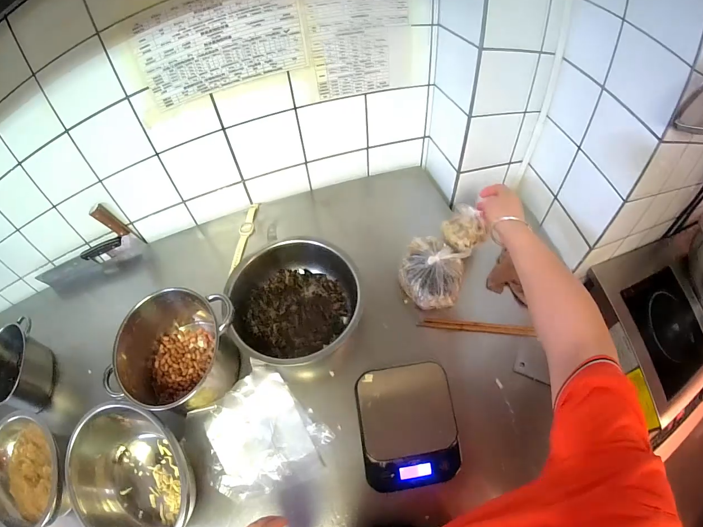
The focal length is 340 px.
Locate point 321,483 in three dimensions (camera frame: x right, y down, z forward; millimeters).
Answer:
(-44, 351, 468)

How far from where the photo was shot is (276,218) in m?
0.840

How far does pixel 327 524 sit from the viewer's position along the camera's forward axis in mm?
434

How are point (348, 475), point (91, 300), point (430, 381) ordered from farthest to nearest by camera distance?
point (91, 300), point (430, 381), point (348, 475)

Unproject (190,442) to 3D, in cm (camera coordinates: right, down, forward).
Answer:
(-28.1, 30.9, 49.2)

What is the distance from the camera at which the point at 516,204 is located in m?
0.468

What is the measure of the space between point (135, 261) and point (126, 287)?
7.7cm

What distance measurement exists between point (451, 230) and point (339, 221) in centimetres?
29.4

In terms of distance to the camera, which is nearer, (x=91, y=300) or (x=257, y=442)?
(x=257, y=442)

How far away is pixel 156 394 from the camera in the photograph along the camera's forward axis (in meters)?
0.539

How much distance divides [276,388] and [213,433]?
139mm

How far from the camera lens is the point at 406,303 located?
648 mm

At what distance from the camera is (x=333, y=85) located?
623 mm

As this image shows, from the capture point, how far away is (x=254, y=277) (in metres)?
0.667

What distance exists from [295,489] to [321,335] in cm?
27.7

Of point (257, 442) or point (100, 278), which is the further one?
point (100, 278)

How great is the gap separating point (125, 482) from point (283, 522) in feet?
1.238

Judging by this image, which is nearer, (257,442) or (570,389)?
(570,389)

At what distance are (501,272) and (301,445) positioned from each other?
0.497 meters

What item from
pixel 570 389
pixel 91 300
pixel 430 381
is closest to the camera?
pixel 570 389

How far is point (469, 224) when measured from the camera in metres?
0.622

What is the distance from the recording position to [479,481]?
0.457 m

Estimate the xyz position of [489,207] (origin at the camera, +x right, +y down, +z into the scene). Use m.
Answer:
(0.209, -0.087, 0.487)
